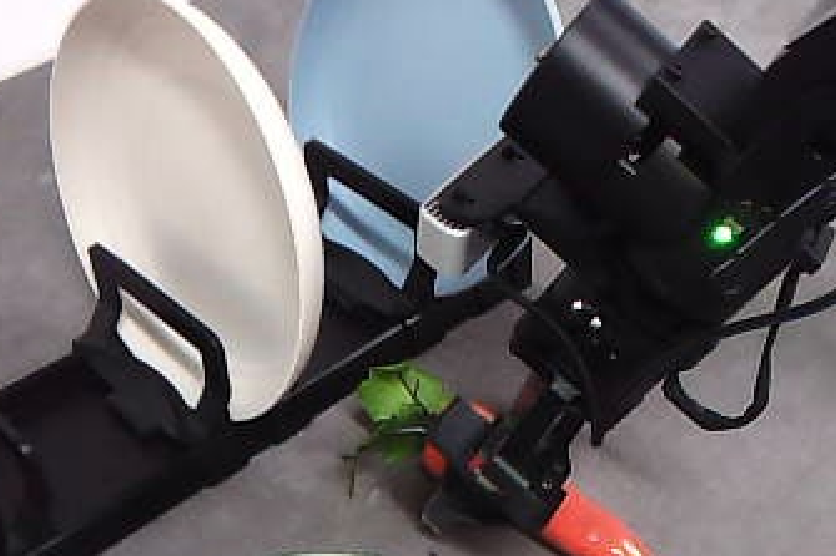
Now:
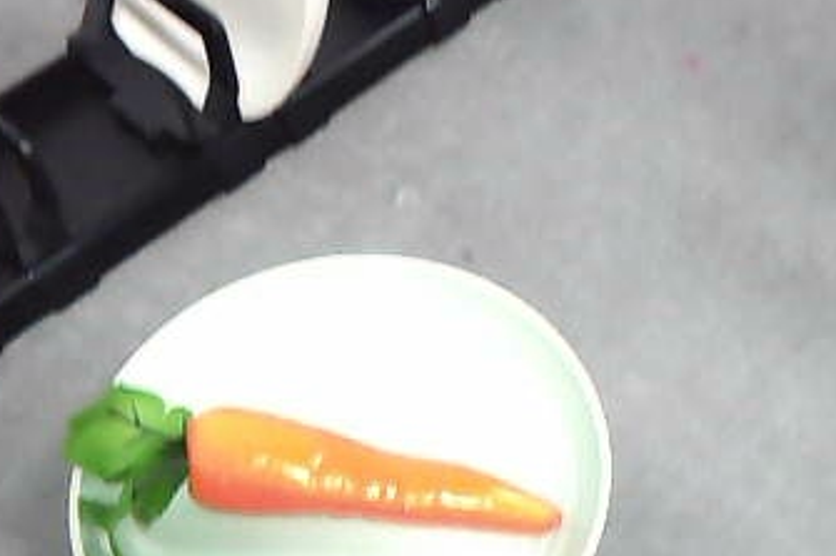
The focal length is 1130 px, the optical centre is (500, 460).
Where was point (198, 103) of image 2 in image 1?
[191, 405]
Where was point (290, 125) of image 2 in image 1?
[275, 428]
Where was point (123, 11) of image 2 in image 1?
[128, 319]
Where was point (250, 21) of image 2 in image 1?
[246, 336]
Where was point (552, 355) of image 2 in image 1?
out of view
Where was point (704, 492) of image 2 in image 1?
out of view
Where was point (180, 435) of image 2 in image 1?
out of view
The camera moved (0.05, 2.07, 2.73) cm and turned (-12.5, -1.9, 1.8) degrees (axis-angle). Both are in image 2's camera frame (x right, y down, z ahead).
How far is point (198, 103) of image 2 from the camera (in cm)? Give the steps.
Same point in image 1: (191, 405)
Lens distortion: small
Without the rotation = (191, 405) rotated by (12.5, 1.9, -1.8) degrees = (216, 162)
Shift in y = 162 - 103 = 59 px
Pixels from centre = 162 - 460 = -298 px
Depth = (focal length · move down - pixels from centre · move ahead) / shift = (1130 · 2.07 - (-298) · 2.73) / 59 = (2339.1 - (-813.54)) / 59 = 3152.64 / 59 = 53.4 cm
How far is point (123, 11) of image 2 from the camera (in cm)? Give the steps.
Same point in image 1: (128, 319)
Lens distortion: small
Without the rotation = (128, 319) rotated by (12.5, 1.9, -1.8) degrees = (143, 72)
Shift in y = 72 - 11 = 61 px
Pixels from centre = 72 - 460 = -388 px
Depth = (focal length · move down - pixels from centre · move ahead) / shift = (1130 · 2.07 - (-388) · 2.73) / 61 = (2339.1 - (-1059.24)) / 61 = 3398.34 / 61 = 55.7 cm
